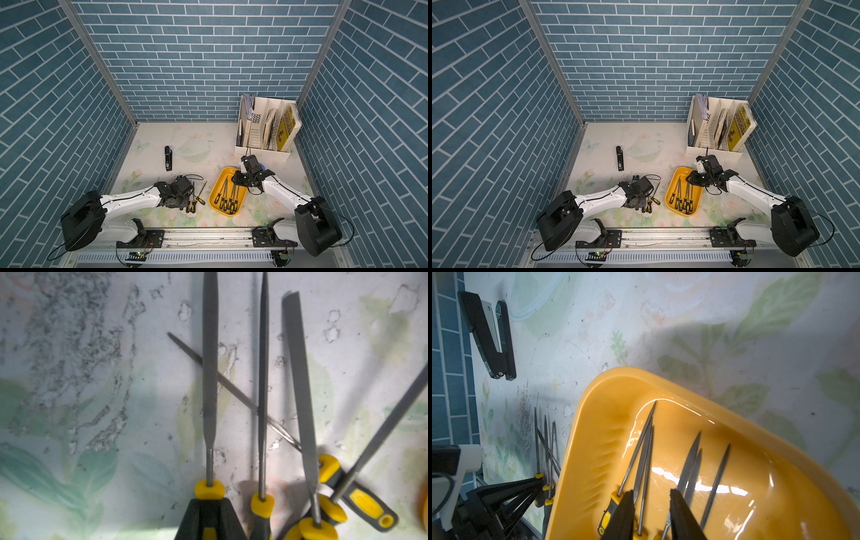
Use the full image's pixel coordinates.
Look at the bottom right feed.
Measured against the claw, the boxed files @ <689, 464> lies right.
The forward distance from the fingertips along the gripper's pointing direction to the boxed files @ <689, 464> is 1.7 inches.
